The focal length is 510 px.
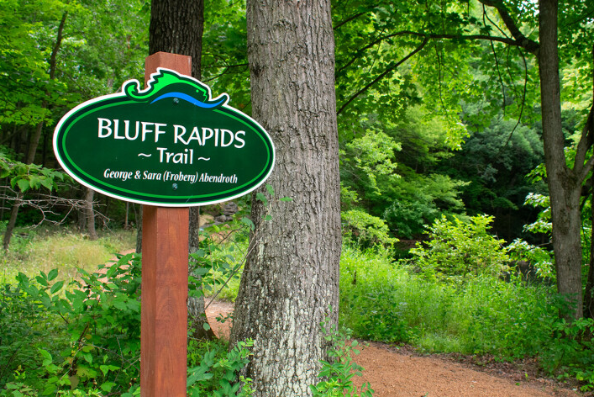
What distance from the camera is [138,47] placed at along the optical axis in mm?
14093

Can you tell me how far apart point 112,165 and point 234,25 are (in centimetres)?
585

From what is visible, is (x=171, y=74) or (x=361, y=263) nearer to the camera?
(x=171, y=74)

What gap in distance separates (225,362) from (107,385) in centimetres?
53

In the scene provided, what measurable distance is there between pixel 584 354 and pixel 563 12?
5807 millimetres

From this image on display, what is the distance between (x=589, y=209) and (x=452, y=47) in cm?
305

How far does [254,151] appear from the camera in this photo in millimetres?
2052

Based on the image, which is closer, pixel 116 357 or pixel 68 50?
pixel 116 357

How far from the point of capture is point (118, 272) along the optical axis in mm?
2745

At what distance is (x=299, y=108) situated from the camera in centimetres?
304

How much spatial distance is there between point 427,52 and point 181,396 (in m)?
7.47

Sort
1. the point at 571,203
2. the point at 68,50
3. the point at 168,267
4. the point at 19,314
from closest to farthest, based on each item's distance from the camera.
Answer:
the point at 168,267 → the point at 19,314 → the point at 571,203 → the point at 68,50

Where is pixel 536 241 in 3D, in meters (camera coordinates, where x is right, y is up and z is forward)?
(10.42, -1.88, 21.48)

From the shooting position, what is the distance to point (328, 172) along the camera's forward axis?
308 centimetres

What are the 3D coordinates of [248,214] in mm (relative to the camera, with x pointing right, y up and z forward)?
(-316, -107, 3334)

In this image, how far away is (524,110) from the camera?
866 cm

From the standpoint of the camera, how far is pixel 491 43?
798cm

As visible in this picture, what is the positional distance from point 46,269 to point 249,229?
8.48 meters

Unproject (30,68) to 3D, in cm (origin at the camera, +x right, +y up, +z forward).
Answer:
(-308, 151, 606)

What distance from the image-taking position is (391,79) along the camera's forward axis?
27.1ft

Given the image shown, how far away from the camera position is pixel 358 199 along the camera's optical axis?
1835cm

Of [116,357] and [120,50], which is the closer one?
[116,357]

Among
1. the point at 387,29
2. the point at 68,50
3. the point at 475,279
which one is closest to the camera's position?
the point at 387,29
